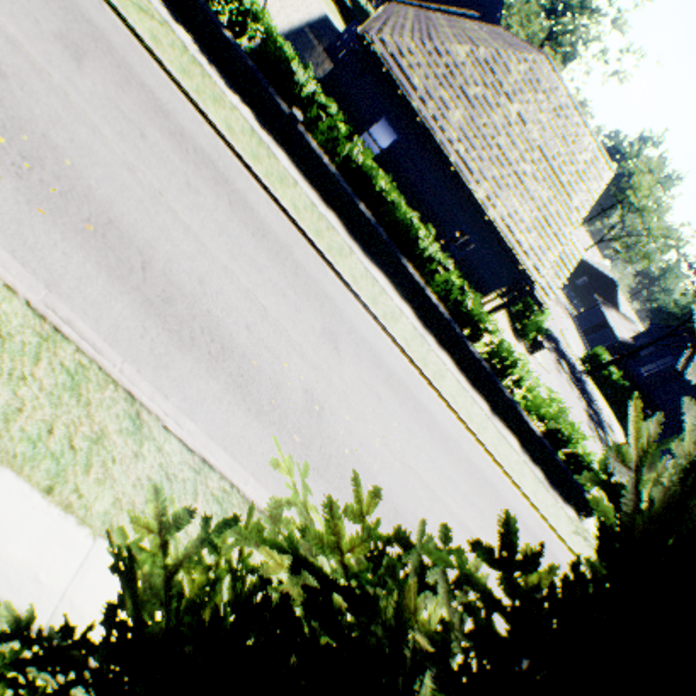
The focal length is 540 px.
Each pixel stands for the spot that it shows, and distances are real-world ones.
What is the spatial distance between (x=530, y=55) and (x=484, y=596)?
24.3m

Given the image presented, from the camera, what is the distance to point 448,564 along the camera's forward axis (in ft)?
6.75

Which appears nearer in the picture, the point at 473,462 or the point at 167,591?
the point at 167,591

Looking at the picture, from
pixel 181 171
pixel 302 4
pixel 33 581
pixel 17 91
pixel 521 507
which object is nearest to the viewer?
pixel 33 581

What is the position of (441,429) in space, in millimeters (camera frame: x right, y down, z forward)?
(2663, 2423, 16329)

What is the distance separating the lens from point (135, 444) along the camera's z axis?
6661 millimetres

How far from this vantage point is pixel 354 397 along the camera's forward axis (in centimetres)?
1271

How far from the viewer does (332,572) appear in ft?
8.44

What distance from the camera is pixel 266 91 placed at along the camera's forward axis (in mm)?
16479

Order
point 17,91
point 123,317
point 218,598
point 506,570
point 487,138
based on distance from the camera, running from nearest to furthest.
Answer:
point 506,570 → point 218,598 → point 123,317 → point 17,91 → point 487,138

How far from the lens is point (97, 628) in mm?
5125

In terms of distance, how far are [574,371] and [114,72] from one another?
150 ft

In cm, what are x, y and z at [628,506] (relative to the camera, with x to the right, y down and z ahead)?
(79, 45, 164)

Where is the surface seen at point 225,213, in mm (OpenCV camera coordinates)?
(-2764, -2978, 12026)

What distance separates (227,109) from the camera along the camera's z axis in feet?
48.8

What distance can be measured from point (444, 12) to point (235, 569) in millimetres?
50346

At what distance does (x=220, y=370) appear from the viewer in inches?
357

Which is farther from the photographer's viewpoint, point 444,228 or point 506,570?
point 444,228

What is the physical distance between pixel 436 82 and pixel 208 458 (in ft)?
55.1

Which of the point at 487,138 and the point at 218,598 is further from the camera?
the point at 487,138

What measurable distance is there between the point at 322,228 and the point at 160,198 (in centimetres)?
672

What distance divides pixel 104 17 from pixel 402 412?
1170cm

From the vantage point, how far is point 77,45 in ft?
34.4
